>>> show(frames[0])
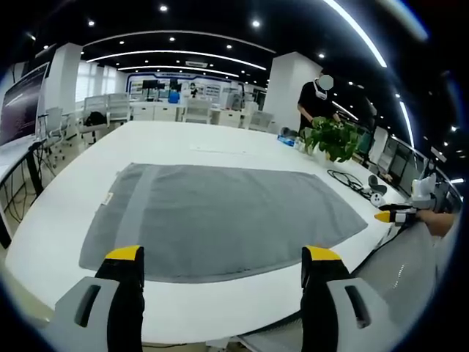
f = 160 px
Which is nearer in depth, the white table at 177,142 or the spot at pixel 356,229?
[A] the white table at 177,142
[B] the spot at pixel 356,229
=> B
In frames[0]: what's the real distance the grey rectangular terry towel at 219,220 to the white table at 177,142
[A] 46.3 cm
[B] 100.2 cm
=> A
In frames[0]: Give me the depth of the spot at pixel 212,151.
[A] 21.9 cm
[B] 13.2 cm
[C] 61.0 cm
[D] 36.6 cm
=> C
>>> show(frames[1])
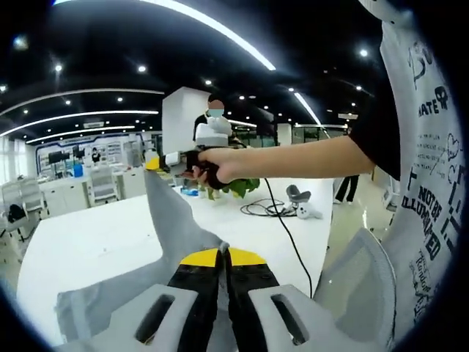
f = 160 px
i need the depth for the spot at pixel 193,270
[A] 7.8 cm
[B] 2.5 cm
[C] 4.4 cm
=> A
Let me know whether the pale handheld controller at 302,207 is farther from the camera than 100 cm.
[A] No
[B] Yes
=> A
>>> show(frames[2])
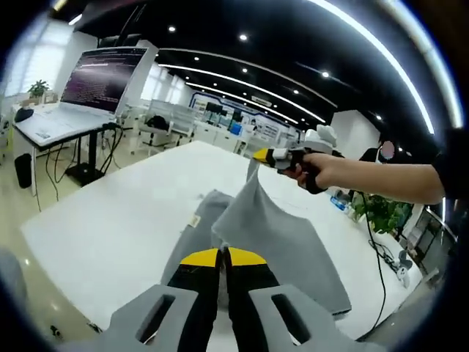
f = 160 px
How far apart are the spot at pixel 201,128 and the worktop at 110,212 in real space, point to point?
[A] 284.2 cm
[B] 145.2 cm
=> A
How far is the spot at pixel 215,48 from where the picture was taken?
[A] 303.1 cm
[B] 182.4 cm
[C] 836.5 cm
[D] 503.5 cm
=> A
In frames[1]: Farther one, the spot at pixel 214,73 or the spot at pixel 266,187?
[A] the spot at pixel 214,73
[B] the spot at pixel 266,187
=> A
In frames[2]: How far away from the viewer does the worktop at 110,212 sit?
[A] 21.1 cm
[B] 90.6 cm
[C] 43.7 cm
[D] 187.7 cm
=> A
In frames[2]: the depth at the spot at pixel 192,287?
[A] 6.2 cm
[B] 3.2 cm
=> A
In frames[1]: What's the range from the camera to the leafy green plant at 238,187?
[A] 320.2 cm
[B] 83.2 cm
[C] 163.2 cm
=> B
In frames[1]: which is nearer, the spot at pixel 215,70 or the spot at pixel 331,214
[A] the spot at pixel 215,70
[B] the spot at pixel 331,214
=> B
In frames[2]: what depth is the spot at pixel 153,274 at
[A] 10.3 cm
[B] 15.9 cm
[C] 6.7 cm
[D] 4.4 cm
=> B
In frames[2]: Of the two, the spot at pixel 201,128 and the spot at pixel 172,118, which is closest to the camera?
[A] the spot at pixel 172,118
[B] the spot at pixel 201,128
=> A
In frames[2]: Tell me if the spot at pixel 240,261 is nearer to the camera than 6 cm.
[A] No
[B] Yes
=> A
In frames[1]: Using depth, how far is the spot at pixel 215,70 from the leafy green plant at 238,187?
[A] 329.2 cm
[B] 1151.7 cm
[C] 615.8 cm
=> A
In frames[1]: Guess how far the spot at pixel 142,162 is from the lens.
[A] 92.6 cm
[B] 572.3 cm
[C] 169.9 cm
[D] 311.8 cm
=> D
